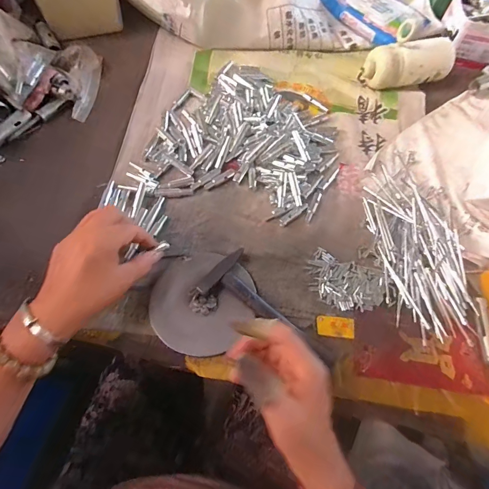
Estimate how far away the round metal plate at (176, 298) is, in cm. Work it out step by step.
Edge pixels: (148, 314), (254, 314)
Real size ≈ 12.9 cm
Size in pixels = 254 - 148 = 106 px
Focal length ≈ 340 px
Depth = focal length × real size / size in pixels = 340 × 12.9 / 106 = 41.4 cm
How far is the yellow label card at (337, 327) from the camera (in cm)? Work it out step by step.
Edge pixels: (315, 325), (354, 329)
Real size ≈ 4.7 cm
Size in pixels = √((354 - 315)² + (329 - 325)²) = 39 px
Depth = focal length × real size / size in pixels = 340 × 4.7 / 39 = 41.0 cm
